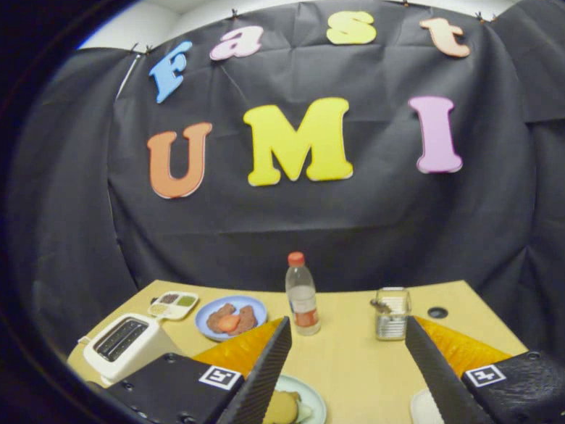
Give me the depth of the bench at (359, 383). Round it. Spell it out. Answer: twenty-nine centimetres
What's the distance from my viewpoint to the surface at (345, 154)? Round it. Spell it out. Answer: seventy-one centimetres
Say the depth of the surface at (187, 271). Round it. Spell it out. Answer: ninety-two centimetres
